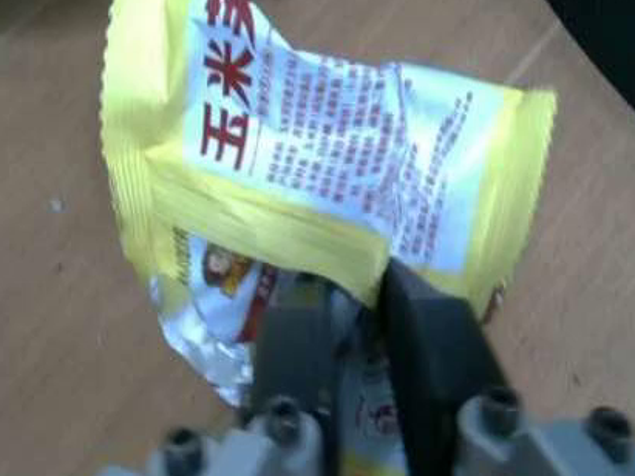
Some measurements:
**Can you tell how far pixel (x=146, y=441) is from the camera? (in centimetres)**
roughly 13.1 cm

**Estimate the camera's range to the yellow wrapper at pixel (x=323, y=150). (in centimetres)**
roughly 13.3 cm

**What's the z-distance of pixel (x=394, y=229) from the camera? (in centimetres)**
roughly 13.1 cm

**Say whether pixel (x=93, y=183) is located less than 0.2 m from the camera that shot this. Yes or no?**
yes

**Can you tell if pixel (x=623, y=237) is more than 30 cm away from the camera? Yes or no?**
no

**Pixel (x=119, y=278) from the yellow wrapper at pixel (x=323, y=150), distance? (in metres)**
roughly 0.069 m

